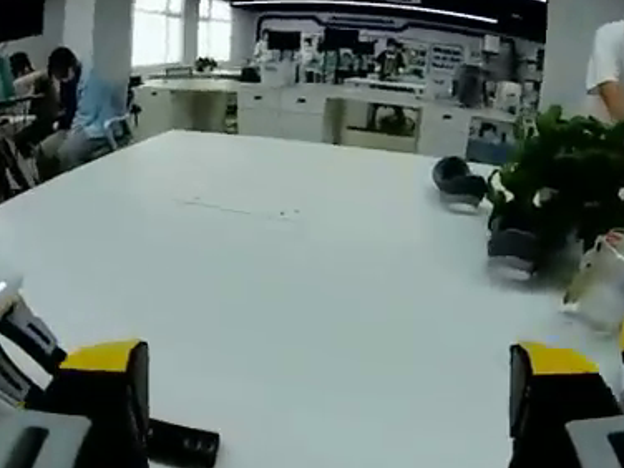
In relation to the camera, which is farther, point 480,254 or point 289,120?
point 289,120

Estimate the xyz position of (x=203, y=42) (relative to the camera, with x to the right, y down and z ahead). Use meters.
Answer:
(-1.832, -3.069, 4.920)

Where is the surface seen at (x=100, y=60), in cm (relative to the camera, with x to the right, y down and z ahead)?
(-243.5, -185.3, 307.3)

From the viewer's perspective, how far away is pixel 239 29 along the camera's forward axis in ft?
16.159

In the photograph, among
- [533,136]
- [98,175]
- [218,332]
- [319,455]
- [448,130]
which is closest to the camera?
[319,455]

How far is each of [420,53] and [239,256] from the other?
478.7cm

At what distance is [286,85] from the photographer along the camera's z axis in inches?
121.64

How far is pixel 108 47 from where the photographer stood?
3112mm

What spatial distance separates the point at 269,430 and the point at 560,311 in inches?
17.14

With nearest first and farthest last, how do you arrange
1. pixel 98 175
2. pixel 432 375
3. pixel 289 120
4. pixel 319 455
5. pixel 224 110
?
pixel 319 455, pixel 432 375, pixel 98 175, pixel 289 120, pixel 224 110

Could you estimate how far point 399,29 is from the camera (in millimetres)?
4432

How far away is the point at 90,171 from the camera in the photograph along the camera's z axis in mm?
865

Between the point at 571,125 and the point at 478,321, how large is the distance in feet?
1.275

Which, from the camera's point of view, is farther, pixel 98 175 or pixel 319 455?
pixel 98 175

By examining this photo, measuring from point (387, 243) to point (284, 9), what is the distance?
5480 mm

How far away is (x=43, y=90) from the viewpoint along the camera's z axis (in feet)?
5.585

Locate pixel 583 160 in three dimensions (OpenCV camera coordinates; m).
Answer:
(0.445, -0.107, 0.440)

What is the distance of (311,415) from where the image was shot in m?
0.310

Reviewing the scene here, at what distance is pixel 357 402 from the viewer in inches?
12.81

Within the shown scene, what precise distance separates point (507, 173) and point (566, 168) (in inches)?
4.78

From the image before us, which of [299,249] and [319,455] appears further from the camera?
[299,249]

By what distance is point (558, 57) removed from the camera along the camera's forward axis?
6.196 ft

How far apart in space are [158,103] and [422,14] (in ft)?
13.194
